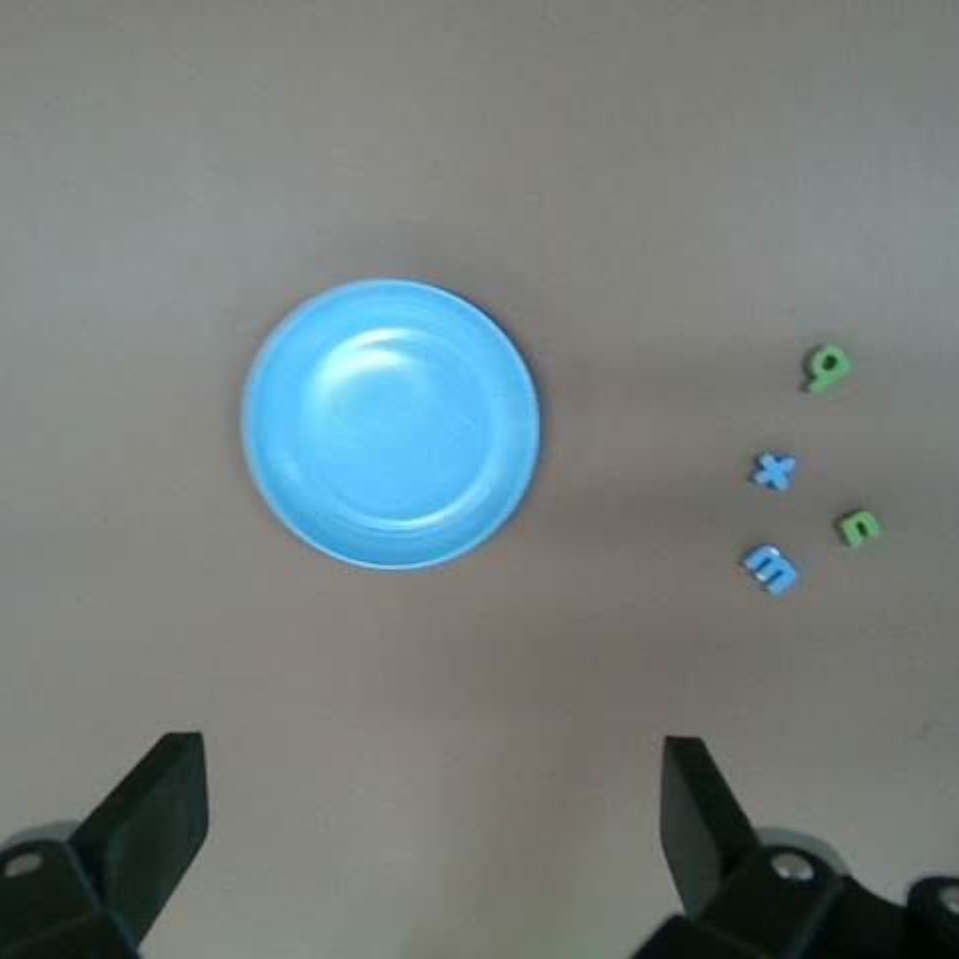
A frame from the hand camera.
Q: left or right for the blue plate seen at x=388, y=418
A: I'd say left.
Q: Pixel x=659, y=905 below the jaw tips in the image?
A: Yes.
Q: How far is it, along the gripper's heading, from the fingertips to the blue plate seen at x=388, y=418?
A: Something like 15.4 inches.
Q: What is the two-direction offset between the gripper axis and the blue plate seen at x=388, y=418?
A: It's 2.2 inches left and 3.0 inches up.
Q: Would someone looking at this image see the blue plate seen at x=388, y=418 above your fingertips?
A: Yes.
